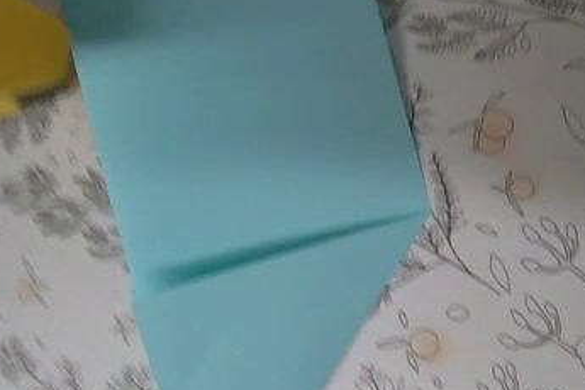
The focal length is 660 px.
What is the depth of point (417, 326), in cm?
20.3
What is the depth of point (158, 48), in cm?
21.7
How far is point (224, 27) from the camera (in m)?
0.218
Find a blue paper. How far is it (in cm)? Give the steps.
Location: (253, 138)
Edges: (131, 271), (425, 196)
Size in the image = √((425 − 131)² + (271 − 196)²) = 303 px
Real size ≈ 10.0 cm
Depth = focal length × real size ÷ size in the image = 660 × 10.0 ÷ 303 = 21.8 cm
